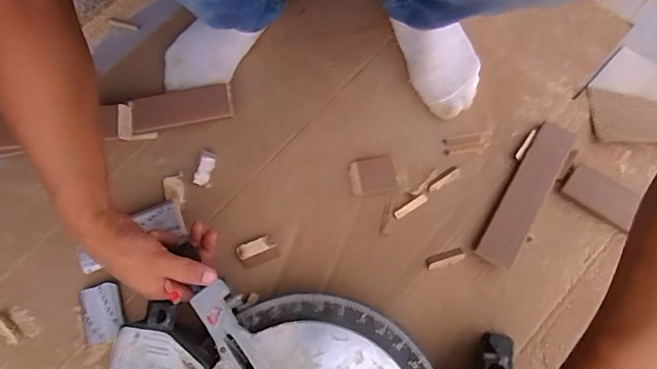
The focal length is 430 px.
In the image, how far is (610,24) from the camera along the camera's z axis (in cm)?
62.6

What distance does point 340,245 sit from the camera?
0.57m

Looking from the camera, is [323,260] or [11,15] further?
[323,260]

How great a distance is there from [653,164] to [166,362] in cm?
64.2

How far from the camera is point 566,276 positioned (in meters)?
0.55

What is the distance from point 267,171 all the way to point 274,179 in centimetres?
1.6

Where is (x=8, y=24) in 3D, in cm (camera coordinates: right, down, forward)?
(-26.0, -13.0, 34.9)

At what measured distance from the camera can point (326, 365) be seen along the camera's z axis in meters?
0.46

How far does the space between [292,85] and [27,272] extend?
0.44 m

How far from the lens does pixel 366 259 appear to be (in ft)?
1.85

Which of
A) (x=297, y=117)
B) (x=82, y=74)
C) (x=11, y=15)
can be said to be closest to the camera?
(x=11, y=15)

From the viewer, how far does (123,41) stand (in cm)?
64.5

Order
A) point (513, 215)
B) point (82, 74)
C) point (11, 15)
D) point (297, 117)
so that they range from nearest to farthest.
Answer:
point (11, 15)
point (82, 74)
point (513, 215)
point (297, 117)

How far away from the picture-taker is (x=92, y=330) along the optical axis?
1.761 feet

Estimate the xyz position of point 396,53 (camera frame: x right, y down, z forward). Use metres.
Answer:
(0.100, -0.195, 0.638)

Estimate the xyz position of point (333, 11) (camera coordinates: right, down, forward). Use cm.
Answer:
(0.8, -26.6, 66.1)

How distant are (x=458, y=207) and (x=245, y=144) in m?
0.31

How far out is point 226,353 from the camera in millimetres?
466

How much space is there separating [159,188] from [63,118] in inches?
8.27

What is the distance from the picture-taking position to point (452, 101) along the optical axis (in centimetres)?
59.7

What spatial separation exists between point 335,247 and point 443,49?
0.31 meters

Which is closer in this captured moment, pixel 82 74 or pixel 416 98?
pixel 82 74

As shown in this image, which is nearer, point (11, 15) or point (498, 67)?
point (11, 15)
